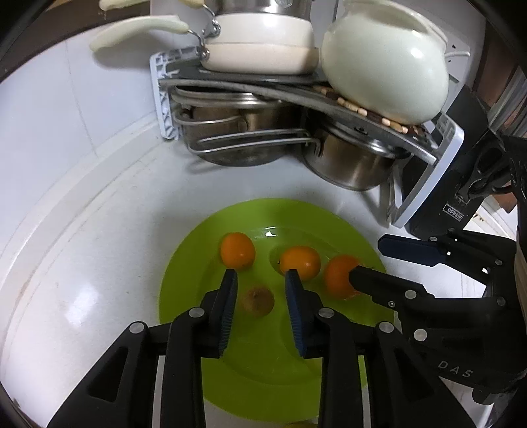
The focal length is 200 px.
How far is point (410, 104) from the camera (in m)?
0.130
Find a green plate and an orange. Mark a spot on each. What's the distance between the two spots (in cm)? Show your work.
Green plate: pixel (260, 379), depth ≈ 12.8 cm
Orange: pixel (236, 249), depth ≈ 17.6 cm
Offset in the image plane ≈ 10.6 cm
Depth offset = 17.6 - 12.8 = 4.8 cm
Straight-line distance = √(offset in the image plane² + depth offset²) = √(10.6² + 4.8²) = 11.6 cm
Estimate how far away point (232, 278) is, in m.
0.107
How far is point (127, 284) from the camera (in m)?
0.172
